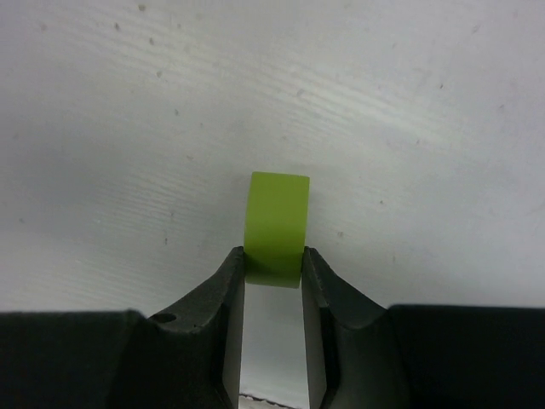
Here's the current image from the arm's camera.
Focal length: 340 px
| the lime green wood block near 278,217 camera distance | 13.8 centimetres |
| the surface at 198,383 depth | 5.9 centimetres |
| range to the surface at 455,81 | 16.9 centimetres |
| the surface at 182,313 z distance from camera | 7.7 centimetres |
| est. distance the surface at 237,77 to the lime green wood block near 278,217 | 7.9 centimetres |
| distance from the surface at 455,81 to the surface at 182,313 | 17.0 centimetres |
